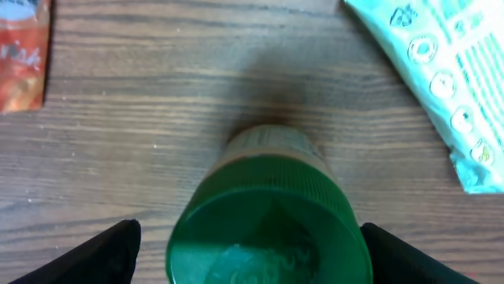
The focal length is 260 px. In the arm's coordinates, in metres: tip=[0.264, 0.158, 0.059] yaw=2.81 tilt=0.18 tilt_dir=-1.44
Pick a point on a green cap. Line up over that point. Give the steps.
Green cap: at (268, 229)
Spot straight below the gripper: (249, 234)
Error right in the image ≈ 0.007 m
Error up in the image ≈ 0.015 m
Image right, in the arm's axes = (cos(yaw), sin(yaw)) = (cos(2.81), sin(2.81)) = (-0.946, 0.326)
Image up, in the arm's axes = (-sin(yaw), cos(yaw)) = (-0.326, -0.946)
Move = error right × image right + error up × image up = 0.007 × (-0.946, 0.326) + 0.015 × (-0.326, -0.946) = (-0.012, -0.012) m
Goal = tip + move = (0.264, 0.158) + (-0.012, -0.012) = (0.252, 0.146) m
Length of the move = √((-0.012)² + (-0.012)²) = 0.017 m
Lined up before the move (within 0.02 m)? 0.017 < 0.02, so yes
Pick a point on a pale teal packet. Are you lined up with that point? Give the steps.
Pale teal packet: at (441, 79)
Spot straight below the gripper: (249, 234)
Error right in the image ≈ 0.083 m
Error up in the image ≈ 0.055 m
Image right, in the arm's axes = (cos(yaw), sin(yaw)) = (cos(2.81), sin(2.81)) = (-0.946, 0.326)
Image up, in the arm's axes = (-sin(yaw), cos(yaw)) = (-0.326, -0.946)
Move = error right × image right + error up × image up = 0.083 × (-0.946, 0.326) + 0.055 × (-0.326, -0.946) = (-0.096, -0.025) m
Goal = tip + move = (0.264, 0.158) + (-0.096, -0.025) = (0.168, 0.133) m
Length of the move = √((-0.096)² + (-0.025)²) = 0.099 m
Lined up (within 0.02 m)? 0.099 ≥ 0.02, so no
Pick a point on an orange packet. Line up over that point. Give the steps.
Orange packet: at (23, 54)
Spot straight below the gripper: (249, 234)
Error right in the image ≈ -0.130 m
Error up in the image ≈ 0.066 m
Image right, in the arm's axes = (cos(yaw), sin(yaw)) = (cos(2.81), sin(2.81)) = (-0.946, 0.326)
Image up, in the arm's axes = (-sin(yaw), cos(yaw)) = (-0.326, -0.946)
Move = error right × image right + error up × image up = -0.130 × (-0.946, 0.326) + 0.066 × (-0.326, -0.946) = (0.101, -0.105) m
Goal = tip + move = (0.264, 0.158) + (0.101, -0.105) = (0.365, 0.053) m
Length of the move = √(0.101² + (-0.105)²) = 0.146 m
Lined up before the move (within 0.02 m)? 0.146 ≥ 0.02, so no
